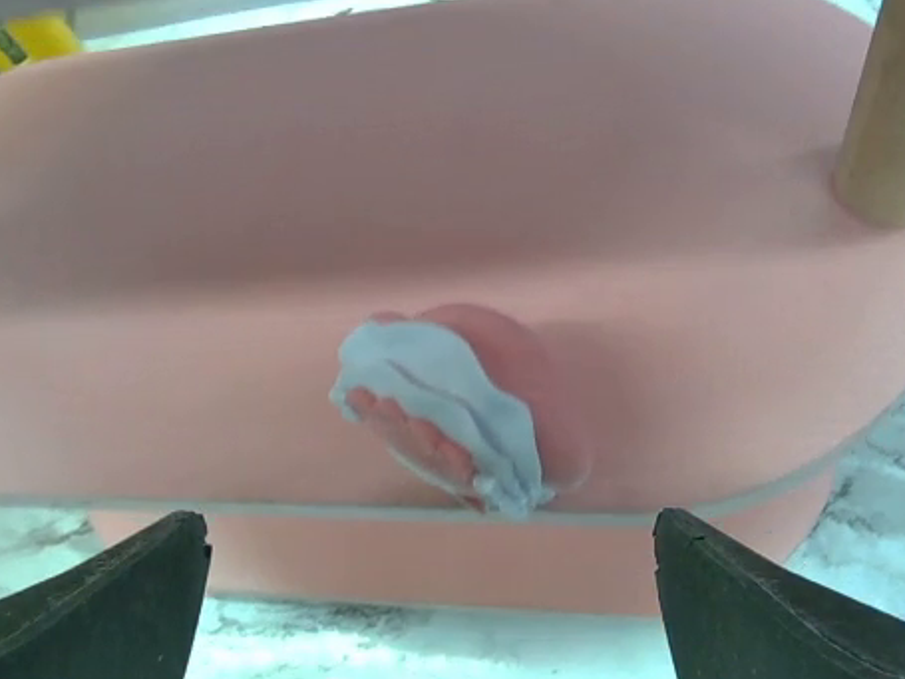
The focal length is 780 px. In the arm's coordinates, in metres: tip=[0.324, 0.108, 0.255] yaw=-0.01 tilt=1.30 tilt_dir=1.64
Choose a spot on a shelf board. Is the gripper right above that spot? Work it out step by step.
Shelf board: at (215, 206)
Spot straight below the gripper: (580, 674)
Gap right in the picture ≈ -0.085 m
Gap up in the picture ≈ 0.128 m
Picture right, in the arm's axes = (cos(yaw), sin(yaw)) = (cos(-0.01), sin(-0.01)) = (1.000, -0.010)
Picture up, in the arm's axes = (-sin(yaw), cos(yaw)) = (0.010, 1.000)
Move = gap right × picture right + gap up × picture up = -0.085 × (1.000, -0.010) + 0.128 × (0.010, 1.000) = (-0.084, 0.129) m
Goal = tip + move = (0.324, 0.108) + (-0.084, 0.129) = (0.240, 0.237) m
Distance to move = √((-0.084)² + 0.129²) = 0.154 m
Lined up (within 0.02 m)? 0.154 ≥ 0.02, so no
